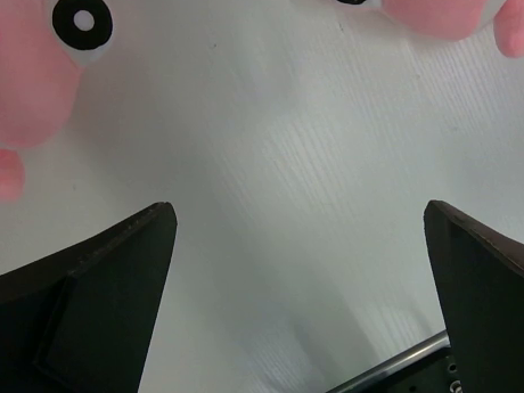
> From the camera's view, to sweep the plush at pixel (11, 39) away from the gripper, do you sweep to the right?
no
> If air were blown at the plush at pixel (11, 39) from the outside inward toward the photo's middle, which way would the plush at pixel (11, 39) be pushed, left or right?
right
